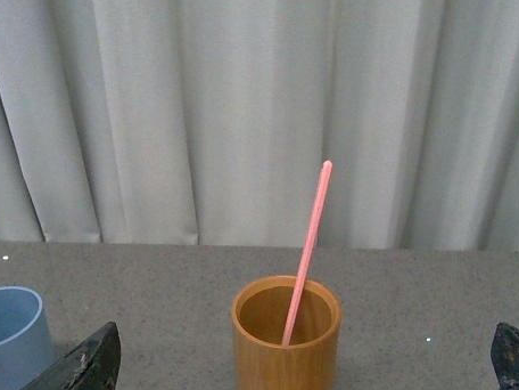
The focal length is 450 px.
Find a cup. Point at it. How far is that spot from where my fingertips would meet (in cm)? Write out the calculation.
Where the fingertips would meet: pixel (295, 334), depth ~ 10.0 cm
Cup: pixel (283, 381), depth ~ 32.2 cm
Ahead = object depth - fingertip depth = 32.2 - 10.0 = 22.2 cm
Right of the fingertips ~ 0.9 cm
Down from the fingertips ~ 8.3 cm
Total distance = sqrt(ahead**2 + right**2 + down**2) = sqrt(22.2**2 + 0.9**2 + 8.3**2) = 23.7 cm
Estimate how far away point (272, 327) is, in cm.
38.7
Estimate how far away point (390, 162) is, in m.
0.579
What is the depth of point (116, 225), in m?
0.652
